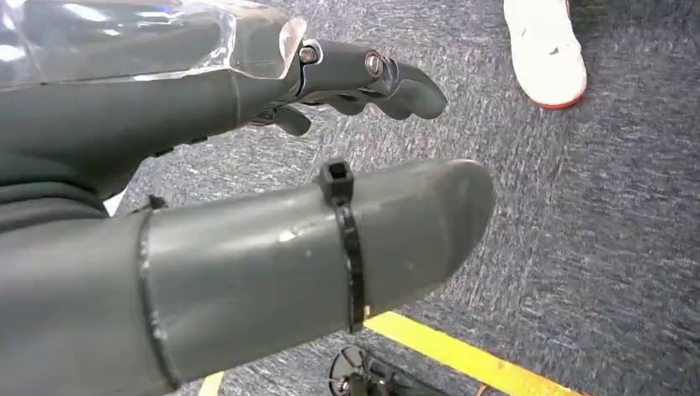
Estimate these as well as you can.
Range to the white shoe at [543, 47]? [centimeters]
57.8 centimeters
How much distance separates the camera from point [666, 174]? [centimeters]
50.6 centimeters
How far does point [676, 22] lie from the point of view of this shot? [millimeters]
554 millimeters
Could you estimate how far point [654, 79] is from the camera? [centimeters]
54.5 centimeters
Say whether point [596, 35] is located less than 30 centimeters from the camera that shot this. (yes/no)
no
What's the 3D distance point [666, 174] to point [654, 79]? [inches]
6.1 inches
